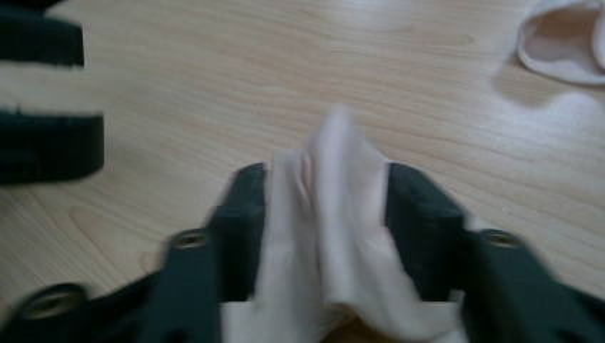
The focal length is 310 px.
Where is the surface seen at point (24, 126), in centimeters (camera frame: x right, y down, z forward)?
(-7.6, -1.2, 8.5)

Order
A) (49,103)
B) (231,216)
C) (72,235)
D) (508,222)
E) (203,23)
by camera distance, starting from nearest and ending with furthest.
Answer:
1. (231,216)
2. (508,222)
3. (72,235)
4. (49,103)
5. (203,23)

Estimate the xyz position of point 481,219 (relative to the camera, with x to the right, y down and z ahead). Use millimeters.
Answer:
(79, 21, 135)

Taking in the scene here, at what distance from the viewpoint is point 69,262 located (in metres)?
0.149

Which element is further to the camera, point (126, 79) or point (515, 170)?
point (126, 79)

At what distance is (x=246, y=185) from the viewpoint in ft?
0.280

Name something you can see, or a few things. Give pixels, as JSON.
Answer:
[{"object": "pale pink sock", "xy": [324, 215]}]

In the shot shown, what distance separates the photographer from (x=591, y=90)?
17.0cm

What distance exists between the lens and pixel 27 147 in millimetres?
87

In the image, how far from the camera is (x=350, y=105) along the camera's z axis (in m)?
0.188

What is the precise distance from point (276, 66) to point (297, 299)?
0.168m

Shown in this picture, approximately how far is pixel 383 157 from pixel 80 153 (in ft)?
0.423

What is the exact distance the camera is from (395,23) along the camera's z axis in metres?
0.234

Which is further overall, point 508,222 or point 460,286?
point 508,222

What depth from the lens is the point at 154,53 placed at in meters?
0.255

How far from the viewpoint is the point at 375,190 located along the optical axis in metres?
0.137

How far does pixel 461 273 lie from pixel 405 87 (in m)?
0.143

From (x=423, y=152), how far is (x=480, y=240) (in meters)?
0.100
